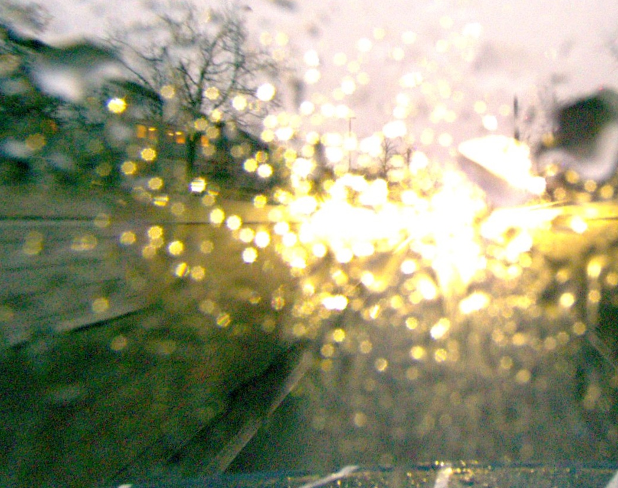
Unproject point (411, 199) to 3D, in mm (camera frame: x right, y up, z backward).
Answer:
(7126, 3033, -36707)

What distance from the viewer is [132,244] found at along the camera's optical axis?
5.10 m

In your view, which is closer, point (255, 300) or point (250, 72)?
point (255, 300)

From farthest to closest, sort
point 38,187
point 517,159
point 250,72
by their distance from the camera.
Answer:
point 250,72 → point 517,159 → point 38,187

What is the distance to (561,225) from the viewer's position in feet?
32.2

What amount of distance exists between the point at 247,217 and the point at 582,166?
593cm

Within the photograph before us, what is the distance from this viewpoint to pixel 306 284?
10268mm

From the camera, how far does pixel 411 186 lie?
3666 centimetres

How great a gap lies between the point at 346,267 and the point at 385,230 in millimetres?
8395

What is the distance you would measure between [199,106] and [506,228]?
90.5 feet

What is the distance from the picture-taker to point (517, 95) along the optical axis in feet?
103

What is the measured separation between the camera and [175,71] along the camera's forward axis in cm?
4030

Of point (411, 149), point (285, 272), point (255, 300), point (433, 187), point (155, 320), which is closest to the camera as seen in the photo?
point (155, 320)

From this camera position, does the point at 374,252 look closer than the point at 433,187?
Yes

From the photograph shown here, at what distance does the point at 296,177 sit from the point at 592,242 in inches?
218

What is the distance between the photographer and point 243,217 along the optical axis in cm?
741

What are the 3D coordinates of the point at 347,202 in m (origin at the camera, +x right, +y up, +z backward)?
(1.14, 1.14, -15.10)

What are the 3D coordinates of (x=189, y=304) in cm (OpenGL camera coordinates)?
(-113, -59, -607)

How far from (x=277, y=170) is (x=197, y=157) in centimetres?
280

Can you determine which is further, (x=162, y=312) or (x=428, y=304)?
(x=428, y=304)

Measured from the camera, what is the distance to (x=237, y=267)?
727 cm

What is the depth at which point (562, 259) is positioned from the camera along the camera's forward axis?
9.73 metres

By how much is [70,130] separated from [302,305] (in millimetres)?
49586
